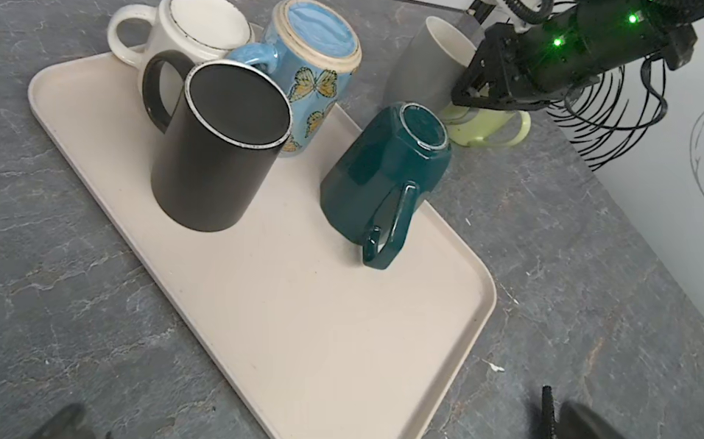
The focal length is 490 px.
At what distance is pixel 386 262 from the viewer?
41.3 cm

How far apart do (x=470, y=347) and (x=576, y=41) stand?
9.90 inches

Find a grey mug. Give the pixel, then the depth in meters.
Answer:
(430,62), 0.512 meters

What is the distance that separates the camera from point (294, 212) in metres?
0.437

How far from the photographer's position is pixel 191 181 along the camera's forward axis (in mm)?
339

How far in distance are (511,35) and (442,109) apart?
0.133 m

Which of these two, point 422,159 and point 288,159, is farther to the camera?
point 288,159

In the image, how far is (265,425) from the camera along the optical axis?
1.086 feet

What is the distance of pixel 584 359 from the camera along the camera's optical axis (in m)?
0.533

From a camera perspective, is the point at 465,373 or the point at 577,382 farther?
the point at 577,382

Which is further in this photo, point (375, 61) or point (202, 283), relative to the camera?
point (375, 61)

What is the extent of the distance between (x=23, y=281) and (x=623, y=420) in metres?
0.526

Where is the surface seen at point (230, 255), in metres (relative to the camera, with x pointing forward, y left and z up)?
(0.382, 0.094, -0.024)

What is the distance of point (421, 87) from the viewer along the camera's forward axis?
1.728ft

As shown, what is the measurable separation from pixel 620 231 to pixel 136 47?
2.177ft

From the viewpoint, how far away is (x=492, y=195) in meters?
0.609

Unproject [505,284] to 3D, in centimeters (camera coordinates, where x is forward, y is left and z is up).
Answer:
(53.4, -15.7, -6.0)

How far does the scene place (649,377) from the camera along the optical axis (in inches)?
22.50
